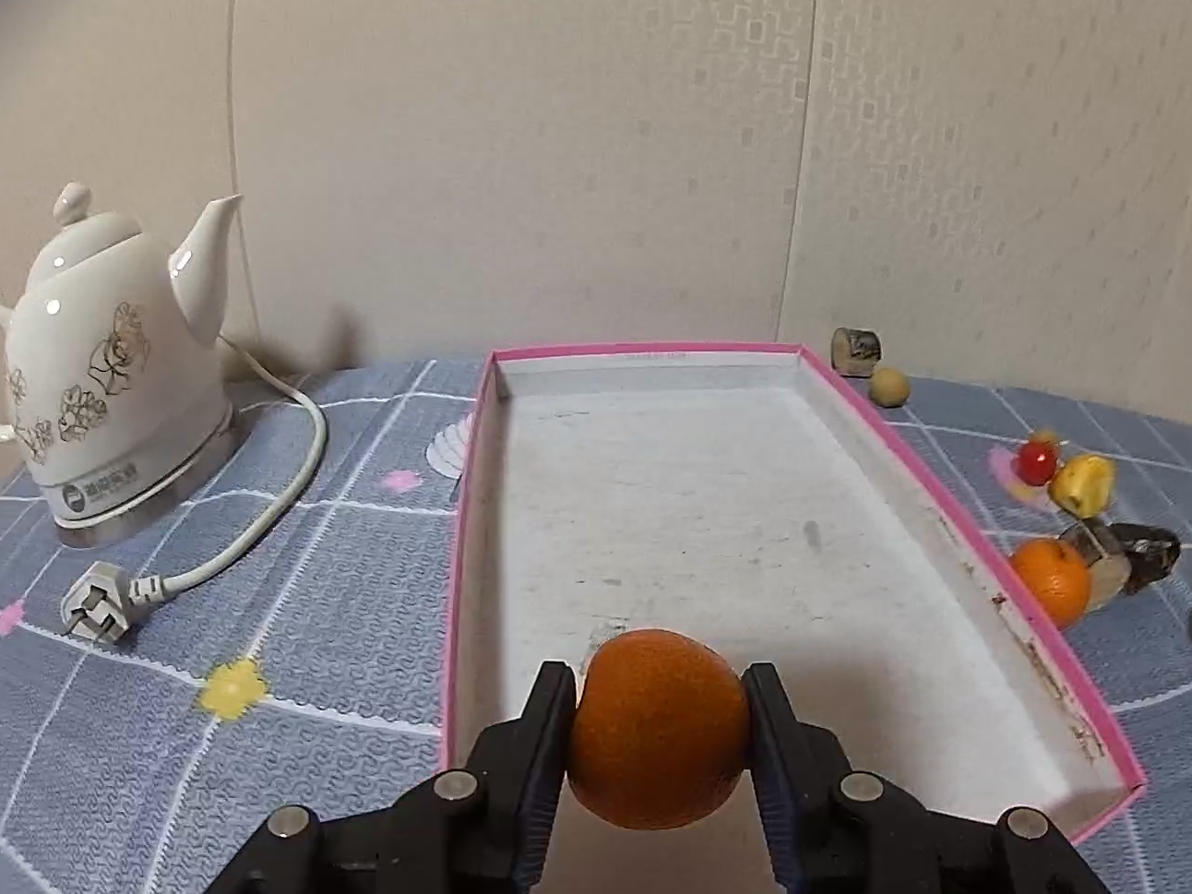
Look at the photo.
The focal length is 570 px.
I'm curious how wide the orange is.
3.2 centimetres
Tell me which of the pink box and the orange sits nearer to the lens.
the orange
